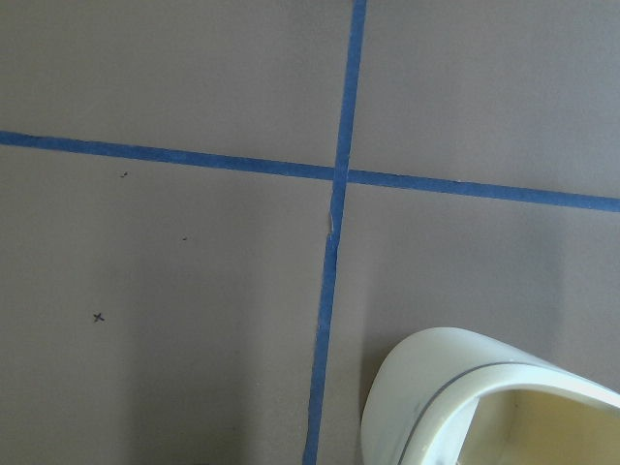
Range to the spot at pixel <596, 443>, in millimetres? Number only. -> 265
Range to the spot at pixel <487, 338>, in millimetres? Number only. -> 327
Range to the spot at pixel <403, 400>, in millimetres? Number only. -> 238
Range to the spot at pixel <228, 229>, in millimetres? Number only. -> 333
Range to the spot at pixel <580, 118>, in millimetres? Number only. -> 339
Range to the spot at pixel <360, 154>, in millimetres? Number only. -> 336
